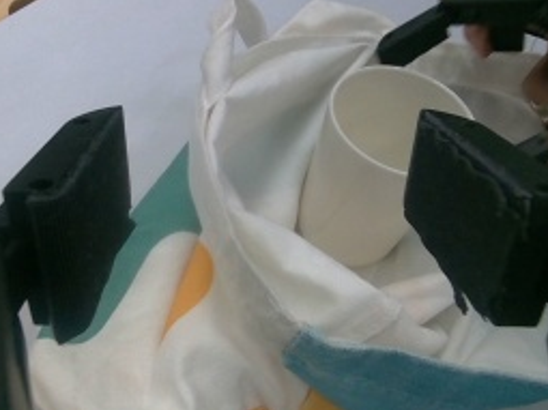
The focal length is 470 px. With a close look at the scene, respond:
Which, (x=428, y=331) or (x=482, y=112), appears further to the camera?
(x=482, y=112)

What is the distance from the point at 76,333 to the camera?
0.09 meters

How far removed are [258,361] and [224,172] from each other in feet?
0.29

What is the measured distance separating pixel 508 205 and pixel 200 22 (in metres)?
0.37

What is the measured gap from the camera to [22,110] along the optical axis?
12.67 inches

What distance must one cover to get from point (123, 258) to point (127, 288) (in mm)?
17

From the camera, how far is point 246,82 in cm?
22.3

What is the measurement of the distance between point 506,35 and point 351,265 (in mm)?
154

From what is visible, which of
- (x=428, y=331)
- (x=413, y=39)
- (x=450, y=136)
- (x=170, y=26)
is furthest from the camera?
(x=170, y=26)

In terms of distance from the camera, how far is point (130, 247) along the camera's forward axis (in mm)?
251

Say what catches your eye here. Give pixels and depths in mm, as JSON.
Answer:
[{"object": "cup", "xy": [368, 170], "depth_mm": 215}, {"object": "bag", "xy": [256, 239], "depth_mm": 187}]

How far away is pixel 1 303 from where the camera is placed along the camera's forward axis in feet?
0.19

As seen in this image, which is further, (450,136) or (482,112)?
(482,112)

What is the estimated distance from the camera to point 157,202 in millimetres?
268

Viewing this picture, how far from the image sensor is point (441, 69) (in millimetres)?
326

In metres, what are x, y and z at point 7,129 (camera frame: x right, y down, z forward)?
(-0.187, -0.053, 0.310)

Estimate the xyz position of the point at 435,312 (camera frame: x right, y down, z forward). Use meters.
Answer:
(0.081, 0.054, 0.246)

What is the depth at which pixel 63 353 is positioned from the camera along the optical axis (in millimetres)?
210
